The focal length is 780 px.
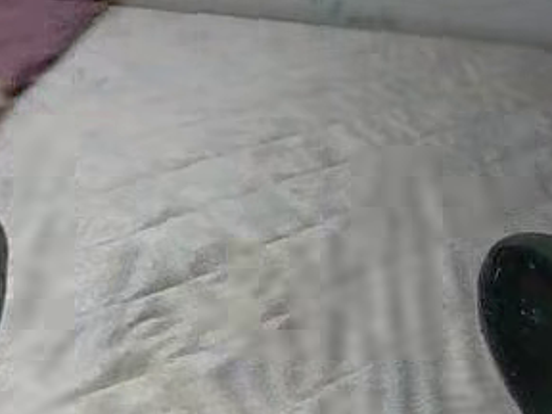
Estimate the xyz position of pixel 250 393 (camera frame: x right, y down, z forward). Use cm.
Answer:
(-2.2, 15.3, 63.4)

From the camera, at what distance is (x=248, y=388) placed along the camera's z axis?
640 millimetres

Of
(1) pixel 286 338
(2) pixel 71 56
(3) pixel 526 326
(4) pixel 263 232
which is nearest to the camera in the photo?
(3) pixel 526 326

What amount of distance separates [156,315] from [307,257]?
181 millimetres

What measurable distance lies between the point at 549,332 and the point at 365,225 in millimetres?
788

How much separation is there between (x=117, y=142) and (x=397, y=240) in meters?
0.381

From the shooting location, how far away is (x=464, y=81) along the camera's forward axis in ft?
4.225

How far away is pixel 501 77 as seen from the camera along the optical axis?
131.9 centimetres

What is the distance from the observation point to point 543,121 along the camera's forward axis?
117.7cm

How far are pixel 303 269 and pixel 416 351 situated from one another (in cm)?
14.8

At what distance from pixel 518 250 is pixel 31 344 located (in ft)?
2.046

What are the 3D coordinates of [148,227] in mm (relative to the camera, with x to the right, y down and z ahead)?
(-139, 22, 832)

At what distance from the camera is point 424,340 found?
28.12 inches

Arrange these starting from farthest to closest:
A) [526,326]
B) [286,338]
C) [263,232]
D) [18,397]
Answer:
[263,232]
[286,338]
[18,397]
[526,326]

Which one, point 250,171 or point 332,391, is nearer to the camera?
point 332,391

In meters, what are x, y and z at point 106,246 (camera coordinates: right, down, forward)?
(-0.177, 0.041, 0.794)

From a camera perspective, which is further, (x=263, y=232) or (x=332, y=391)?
(x=263, y=232)

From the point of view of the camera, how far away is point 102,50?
1.267 meters

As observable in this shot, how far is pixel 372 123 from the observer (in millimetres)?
1112

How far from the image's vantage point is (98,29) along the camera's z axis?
134.5 centimetres

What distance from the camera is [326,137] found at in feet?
3.461

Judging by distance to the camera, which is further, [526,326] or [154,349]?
[154,349]

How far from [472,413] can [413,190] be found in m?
0.361
